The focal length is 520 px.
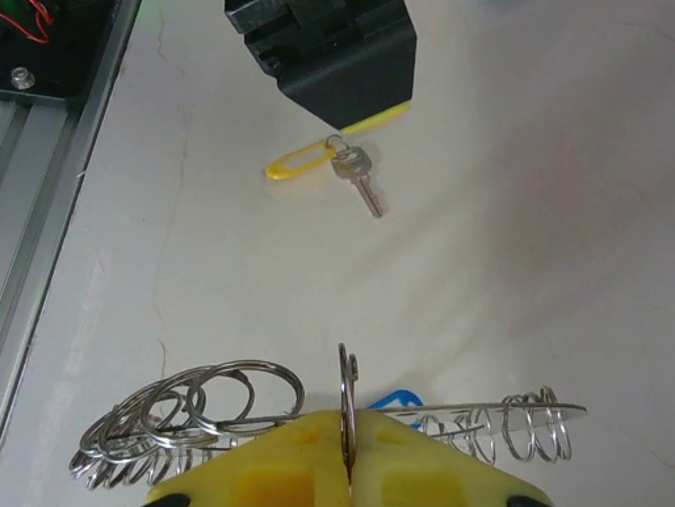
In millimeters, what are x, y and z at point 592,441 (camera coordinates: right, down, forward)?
(142, 105, 283)

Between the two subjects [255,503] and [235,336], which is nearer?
[255,503]

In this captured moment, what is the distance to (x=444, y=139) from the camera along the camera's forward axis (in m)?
0.359

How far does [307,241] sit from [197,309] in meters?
0.075

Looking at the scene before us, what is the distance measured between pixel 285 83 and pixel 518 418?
0.211 m

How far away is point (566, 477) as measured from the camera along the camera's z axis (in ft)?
0.894

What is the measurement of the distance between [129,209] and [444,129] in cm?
21.5

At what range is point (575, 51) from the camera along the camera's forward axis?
0.422 m

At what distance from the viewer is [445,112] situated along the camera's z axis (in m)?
0.370

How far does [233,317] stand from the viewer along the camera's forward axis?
282mm

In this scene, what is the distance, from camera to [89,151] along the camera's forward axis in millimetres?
313

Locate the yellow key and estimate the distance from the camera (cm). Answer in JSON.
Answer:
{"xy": [298, 166], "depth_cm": 32.9}

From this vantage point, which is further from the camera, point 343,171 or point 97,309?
point 343,171

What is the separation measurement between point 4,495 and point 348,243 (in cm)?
21.0

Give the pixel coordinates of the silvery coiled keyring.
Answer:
(193, 413)

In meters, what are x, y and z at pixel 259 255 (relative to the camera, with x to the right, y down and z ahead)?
(-0.045, 0.001, 0.300)

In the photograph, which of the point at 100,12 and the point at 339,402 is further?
the point at 100,12

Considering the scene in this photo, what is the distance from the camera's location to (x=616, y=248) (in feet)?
1.122

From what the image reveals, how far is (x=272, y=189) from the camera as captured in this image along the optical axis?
1.048 feet

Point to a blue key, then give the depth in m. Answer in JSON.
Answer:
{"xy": [395, 401], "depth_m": 0.274}
